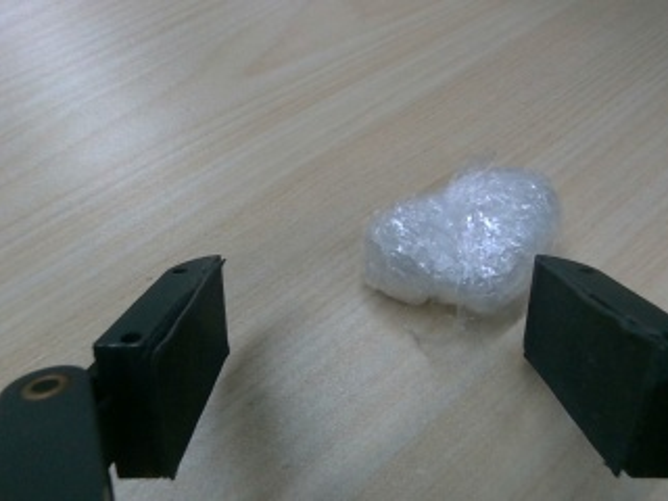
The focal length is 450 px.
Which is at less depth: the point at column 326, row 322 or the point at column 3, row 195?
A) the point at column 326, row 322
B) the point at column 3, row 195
A
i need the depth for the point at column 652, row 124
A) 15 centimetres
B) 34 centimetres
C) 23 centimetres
A
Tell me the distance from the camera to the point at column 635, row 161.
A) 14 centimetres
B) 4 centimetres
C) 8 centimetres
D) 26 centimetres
A
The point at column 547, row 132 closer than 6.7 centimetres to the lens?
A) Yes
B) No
B
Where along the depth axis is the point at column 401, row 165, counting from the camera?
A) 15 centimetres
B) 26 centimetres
A
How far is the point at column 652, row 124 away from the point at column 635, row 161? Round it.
2 centimetres.
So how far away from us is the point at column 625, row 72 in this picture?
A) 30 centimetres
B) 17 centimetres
B
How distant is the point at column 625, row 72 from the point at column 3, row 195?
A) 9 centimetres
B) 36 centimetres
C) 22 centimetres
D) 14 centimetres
C
